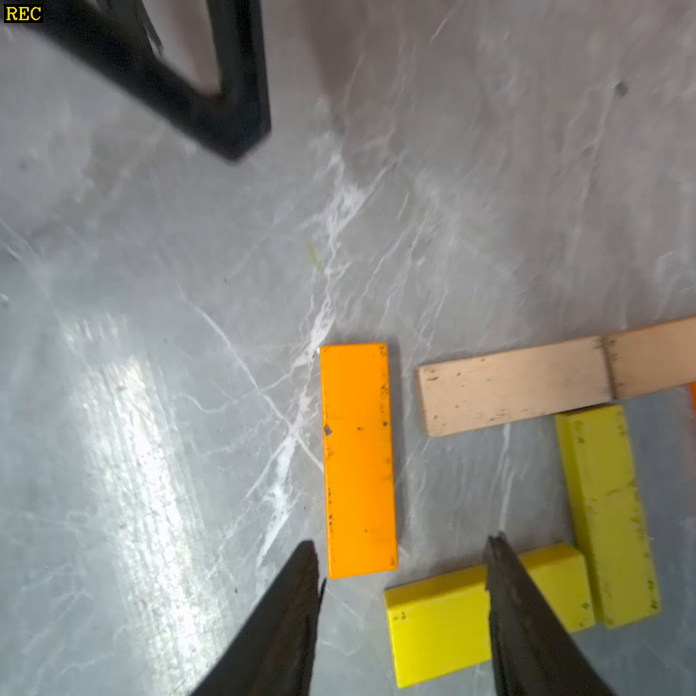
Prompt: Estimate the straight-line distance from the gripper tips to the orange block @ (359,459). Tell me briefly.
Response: About 7.2 centimetres straight-line.

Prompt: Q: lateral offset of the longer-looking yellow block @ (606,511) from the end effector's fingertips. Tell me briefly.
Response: From here, 9.2 centimetres right.

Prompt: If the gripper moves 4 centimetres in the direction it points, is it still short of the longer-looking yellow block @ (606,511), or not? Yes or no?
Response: yes

